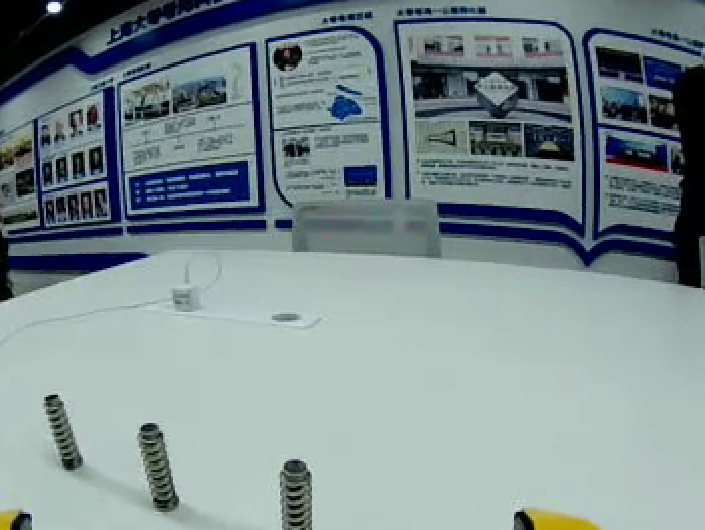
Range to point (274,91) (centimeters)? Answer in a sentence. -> Point (274,91) has a depth from the camera of 233 cm.
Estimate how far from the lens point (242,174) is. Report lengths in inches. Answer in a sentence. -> The distance between the lens and point (242,174) is 98 in.
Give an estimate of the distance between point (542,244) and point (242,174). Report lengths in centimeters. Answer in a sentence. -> The straight-line distance between point (542,244) and point (242,174) is 176 cm.
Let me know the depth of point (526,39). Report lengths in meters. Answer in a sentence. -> From the lens, point (526,39) is about 1.88 m away.
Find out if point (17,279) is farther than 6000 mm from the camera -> No
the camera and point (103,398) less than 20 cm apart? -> No
